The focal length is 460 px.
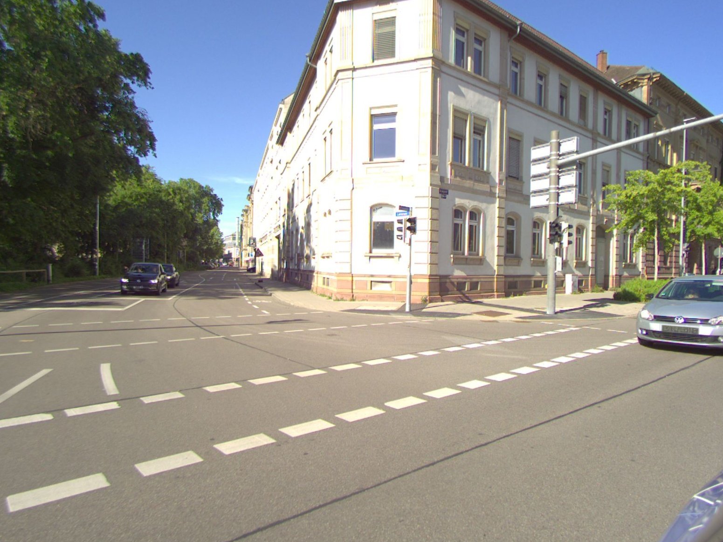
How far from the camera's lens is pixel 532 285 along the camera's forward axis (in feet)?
77.6

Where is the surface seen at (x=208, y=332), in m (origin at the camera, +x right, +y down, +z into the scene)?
(-3.32, 1.28, 9.91)

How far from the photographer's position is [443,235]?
1870cm

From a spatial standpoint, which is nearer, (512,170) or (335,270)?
(335,270)

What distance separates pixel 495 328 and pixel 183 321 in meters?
7.93

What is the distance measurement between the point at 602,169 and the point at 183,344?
28.1m

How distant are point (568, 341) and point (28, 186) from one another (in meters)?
27.6

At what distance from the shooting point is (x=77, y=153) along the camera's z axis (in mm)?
24341

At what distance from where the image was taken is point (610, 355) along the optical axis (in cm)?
842

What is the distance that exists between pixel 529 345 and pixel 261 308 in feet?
31.5

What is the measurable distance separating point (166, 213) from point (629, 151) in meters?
46.7

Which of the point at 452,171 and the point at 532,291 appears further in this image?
the point at 532,291

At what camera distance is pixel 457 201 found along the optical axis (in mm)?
19276

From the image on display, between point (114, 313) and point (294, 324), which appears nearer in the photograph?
point (294, 324)

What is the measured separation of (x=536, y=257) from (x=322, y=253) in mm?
10852

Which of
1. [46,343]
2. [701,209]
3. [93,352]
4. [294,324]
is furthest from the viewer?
[701,209]

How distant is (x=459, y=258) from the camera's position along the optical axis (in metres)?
19.5

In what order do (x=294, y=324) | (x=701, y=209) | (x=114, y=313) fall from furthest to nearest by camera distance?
(x=701, y=209) > (x=114, y=313) > (x=294, y=324)

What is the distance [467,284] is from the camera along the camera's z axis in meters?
19.9

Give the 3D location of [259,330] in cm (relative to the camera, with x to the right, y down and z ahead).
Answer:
(-230, 130, 1037)

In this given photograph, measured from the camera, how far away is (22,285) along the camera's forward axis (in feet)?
71.3

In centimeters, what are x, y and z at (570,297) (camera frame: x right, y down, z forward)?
(948, 115, 2155)

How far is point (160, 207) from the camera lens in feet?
174
